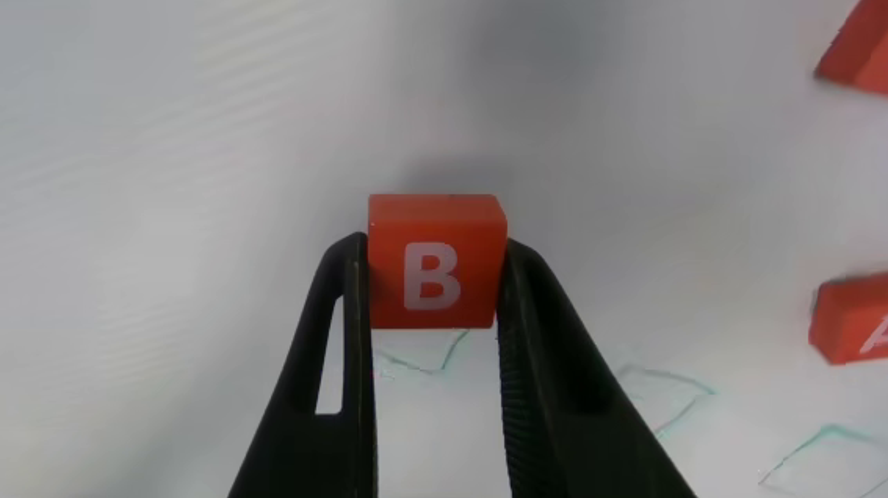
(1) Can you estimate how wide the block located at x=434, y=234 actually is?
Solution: 3.0 cm.
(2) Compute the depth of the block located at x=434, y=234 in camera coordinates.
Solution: 11.2 cm.
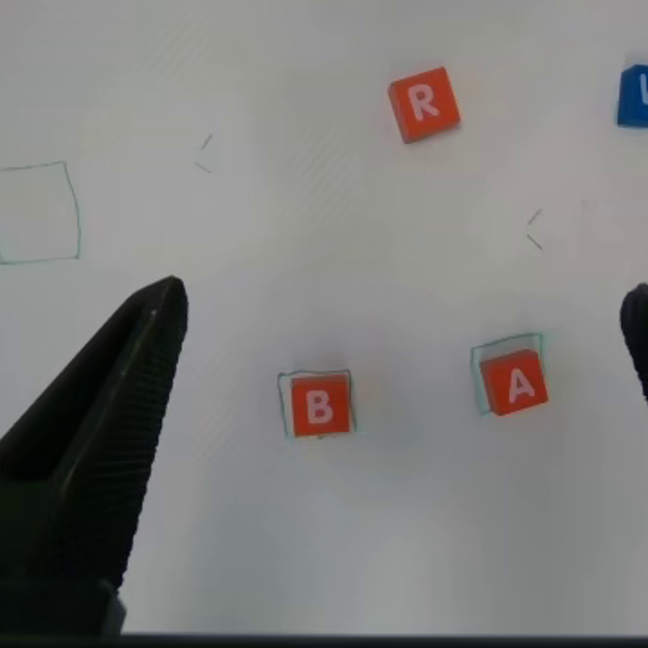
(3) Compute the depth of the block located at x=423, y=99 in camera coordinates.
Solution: 30.2 cm.
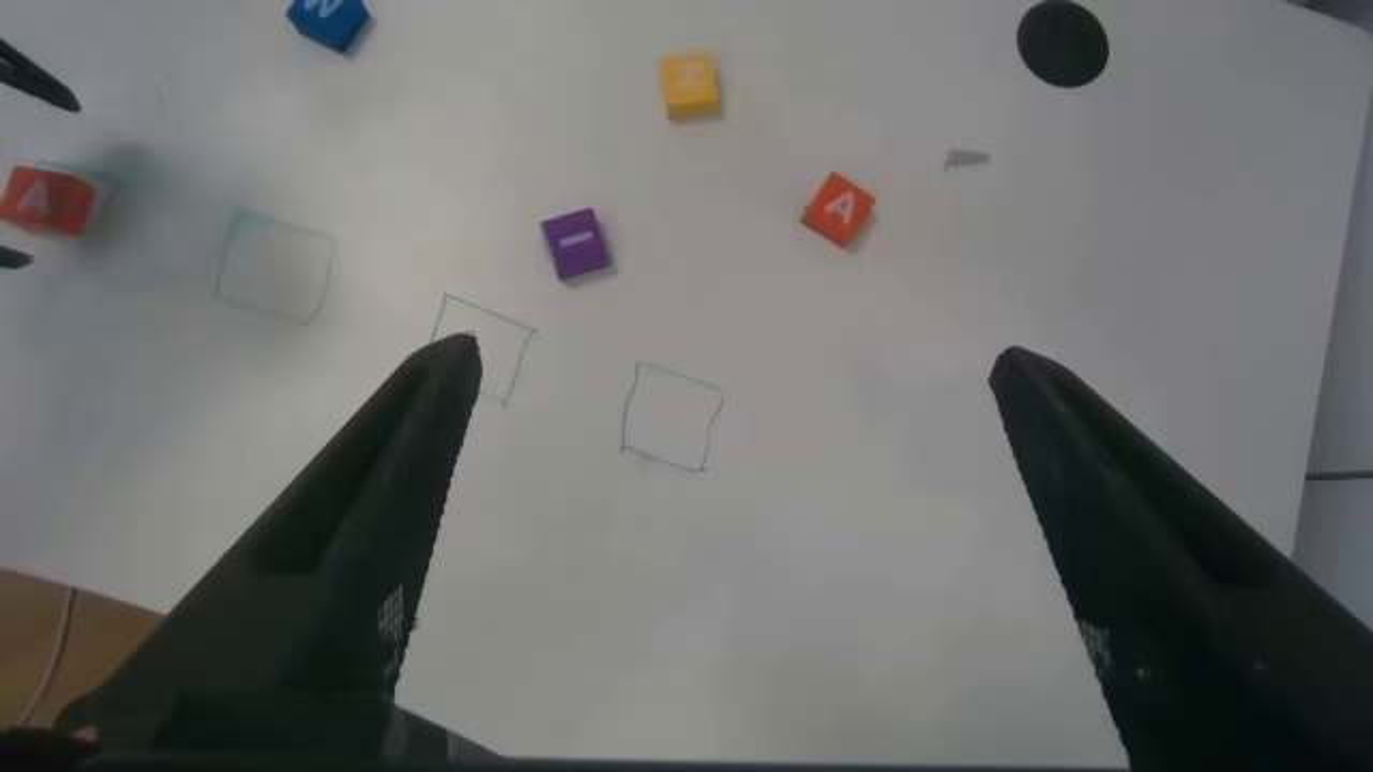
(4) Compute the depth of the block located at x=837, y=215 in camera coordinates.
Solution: 38.6 cm.
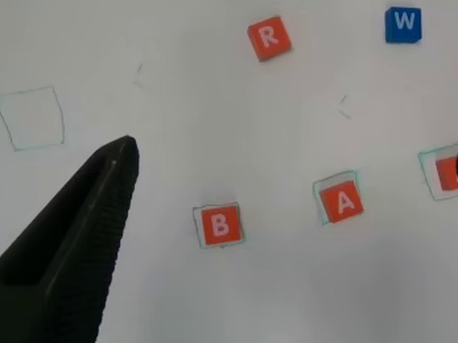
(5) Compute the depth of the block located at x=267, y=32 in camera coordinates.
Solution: 37.3 cm.
